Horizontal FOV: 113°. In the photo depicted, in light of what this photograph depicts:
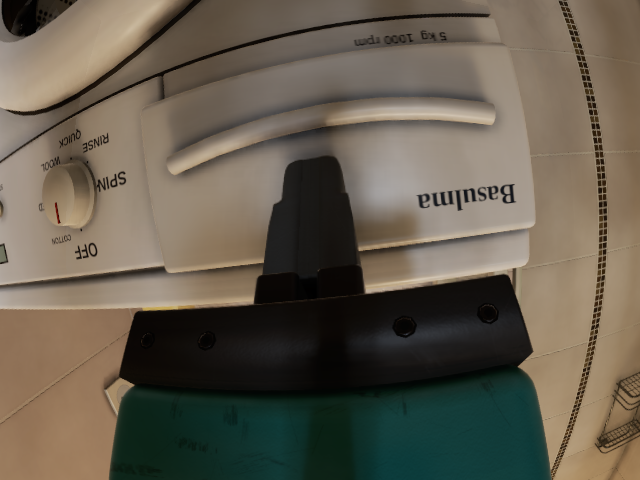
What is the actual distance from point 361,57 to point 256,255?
4.10 inches

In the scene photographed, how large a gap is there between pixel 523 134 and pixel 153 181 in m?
0.185

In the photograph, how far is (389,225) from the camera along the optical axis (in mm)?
141

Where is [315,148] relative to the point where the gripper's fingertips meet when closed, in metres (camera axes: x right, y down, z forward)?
(-0.002, -0.022, 0.009)

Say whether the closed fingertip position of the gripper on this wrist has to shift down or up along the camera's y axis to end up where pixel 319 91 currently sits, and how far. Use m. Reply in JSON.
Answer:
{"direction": "up", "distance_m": 0.048}

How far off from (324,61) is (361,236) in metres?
0.082

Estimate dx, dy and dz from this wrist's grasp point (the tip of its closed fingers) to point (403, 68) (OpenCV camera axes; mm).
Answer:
(37, -58, -3)

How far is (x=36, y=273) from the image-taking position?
21.4 cm

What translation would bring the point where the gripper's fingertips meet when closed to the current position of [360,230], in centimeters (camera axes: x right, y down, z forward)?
(1.8, 1.4, 1.3)

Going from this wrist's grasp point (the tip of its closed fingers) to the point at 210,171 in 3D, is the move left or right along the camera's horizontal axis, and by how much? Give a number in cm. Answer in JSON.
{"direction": "left", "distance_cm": 5.3}

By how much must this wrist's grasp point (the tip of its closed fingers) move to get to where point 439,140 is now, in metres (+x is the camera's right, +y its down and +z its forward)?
(0.052, -0.025, 0.001)

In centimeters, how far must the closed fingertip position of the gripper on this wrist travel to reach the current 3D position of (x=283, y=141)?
3.2

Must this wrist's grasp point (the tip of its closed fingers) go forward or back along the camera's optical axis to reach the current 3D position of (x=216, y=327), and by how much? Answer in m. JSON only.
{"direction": "back", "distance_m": 0.061}

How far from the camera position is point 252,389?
0.061 metres

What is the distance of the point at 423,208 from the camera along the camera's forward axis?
138 millimetres

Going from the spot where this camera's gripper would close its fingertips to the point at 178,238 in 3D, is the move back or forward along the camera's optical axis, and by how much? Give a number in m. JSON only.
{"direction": "forward", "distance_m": 0.025}

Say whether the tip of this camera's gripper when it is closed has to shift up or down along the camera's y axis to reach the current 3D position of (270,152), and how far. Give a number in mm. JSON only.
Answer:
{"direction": "up", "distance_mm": 21}

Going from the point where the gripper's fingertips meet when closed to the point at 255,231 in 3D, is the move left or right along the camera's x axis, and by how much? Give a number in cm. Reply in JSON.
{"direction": "left", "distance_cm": 3.0}

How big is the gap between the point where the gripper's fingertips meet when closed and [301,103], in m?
0.044

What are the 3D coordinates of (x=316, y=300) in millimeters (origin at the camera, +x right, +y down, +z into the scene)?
(-1, 13, 70)
